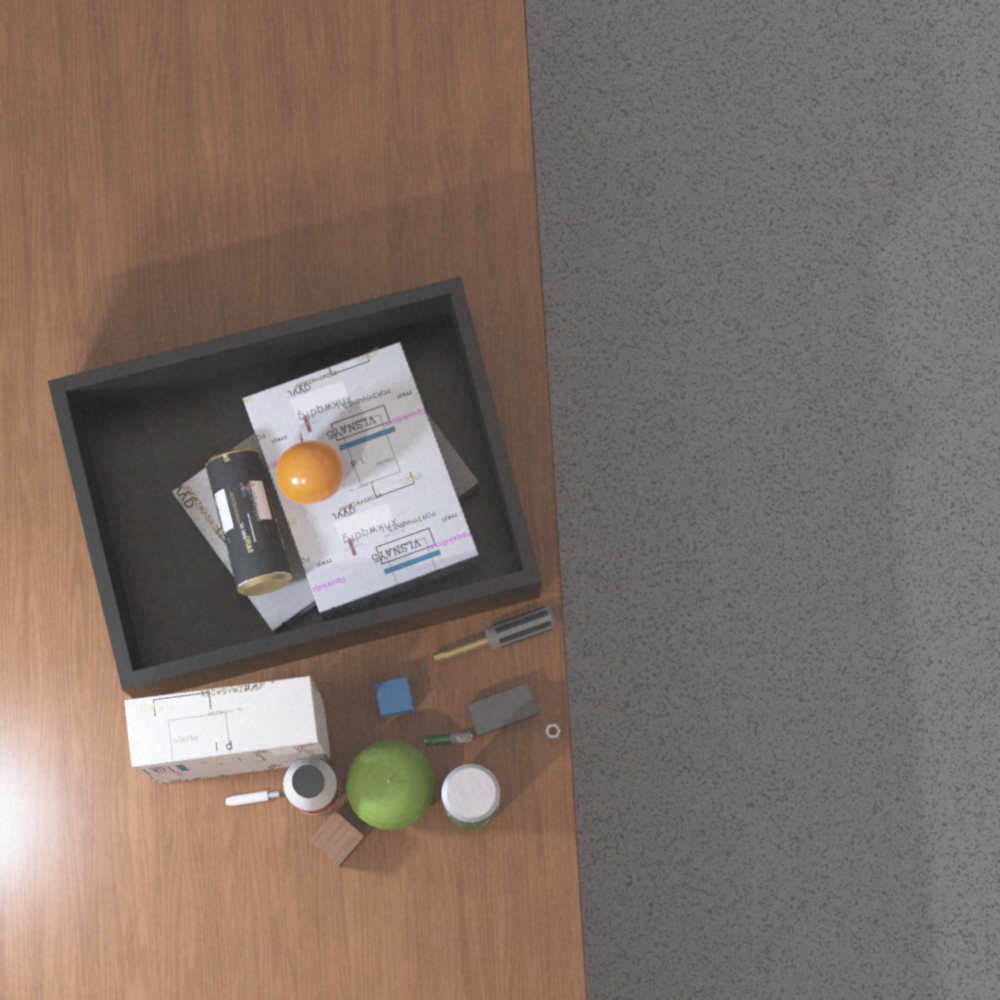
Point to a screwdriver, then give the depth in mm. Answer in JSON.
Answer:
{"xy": [505, 633], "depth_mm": 2740}

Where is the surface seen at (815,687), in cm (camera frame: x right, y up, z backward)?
(37.2, -22.1, -337.0)

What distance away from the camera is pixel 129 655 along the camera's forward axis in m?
2.643

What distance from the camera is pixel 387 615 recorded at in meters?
2.644

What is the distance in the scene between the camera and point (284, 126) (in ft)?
9.338

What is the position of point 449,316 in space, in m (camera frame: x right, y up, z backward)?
(-0.049, 0.179, -2.787)

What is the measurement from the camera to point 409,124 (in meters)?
2.847

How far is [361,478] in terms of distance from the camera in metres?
2.723

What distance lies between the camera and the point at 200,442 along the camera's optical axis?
2789 mm

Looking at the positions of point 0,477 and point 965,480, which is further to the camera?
point 965,480

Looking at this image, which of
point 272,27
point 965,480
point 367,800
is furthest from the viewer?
point 965,480

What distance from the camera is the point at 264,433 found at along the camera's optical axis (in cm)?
272.9

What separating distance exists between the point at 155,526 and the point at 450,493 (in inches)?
11.58

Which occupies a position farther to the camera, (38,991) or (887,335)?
(887,335)

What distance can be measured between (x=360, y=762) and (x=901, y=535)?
967 mm

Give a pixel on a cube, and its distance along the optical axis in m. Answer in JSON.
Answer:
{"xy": [394, 697], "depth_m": 2.720}

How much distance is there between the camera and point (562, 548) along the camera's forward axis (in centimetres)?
339.6

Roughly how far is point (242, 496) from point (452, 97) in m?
0.472

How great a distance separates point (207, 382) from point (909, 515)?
3.262ft
